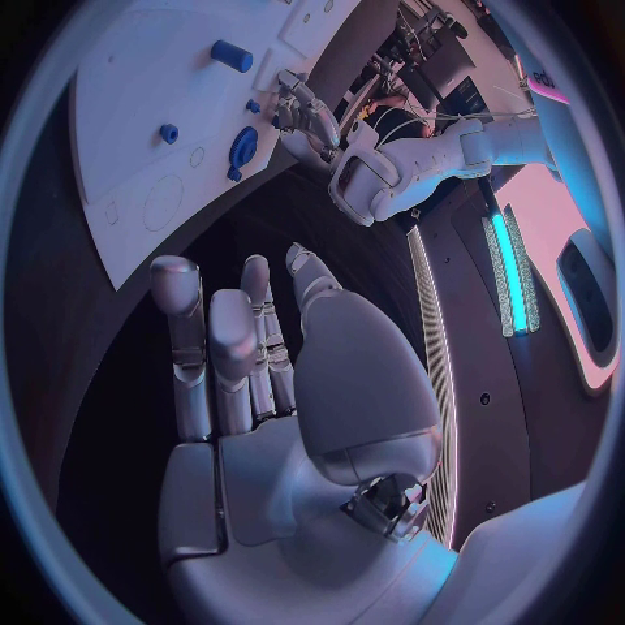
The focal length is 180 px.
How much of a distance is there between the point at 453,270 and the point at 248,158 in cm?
206.2

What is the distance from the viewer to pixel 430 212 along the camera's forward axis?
2224 mm

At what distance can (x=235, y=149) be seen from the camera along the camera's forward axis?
0.209 m

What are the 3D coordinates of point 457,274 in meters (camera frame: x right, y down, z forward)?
(1.537, -0.314, 1.399)

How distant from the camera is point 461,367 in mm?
1009

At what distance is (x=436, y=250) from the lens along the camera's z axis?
1.824m

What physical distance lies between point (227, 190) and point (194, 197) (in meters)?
0.112

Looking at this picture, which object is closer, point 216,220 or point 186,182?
point 186,182

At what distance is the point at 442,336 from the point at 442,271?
707 mm

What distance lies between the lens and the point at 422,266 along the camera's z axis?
75.94 inches

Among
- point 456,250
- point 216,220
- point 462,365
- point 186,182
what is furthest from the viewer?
point 456,250

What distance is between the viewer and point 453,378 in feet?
3.375

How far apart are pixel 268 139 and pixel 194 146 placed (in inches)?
8.32

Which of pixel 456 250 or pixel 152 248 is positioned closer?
pixel 152 248

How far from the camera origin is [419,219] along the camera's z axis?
2.332 meters

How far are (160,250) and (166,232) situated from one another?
33mm

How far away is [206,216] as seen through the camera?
28.7cm

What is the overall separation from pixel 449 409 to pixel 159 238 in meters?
1.571

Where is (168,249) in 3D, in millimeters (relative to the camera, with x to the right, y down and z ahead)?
(-223, -81, 222)

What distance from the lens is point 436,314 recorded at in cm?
144.3

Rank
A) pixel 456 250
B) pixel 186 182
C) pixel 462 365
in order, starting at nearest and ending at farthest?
1. pixel 186 182
2. pixel 462 365
3. pixel 456 250

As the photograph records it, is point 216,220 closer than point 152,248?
No

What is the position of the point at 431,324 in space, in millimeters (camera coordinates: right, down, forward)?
(1191, 97, 1443)
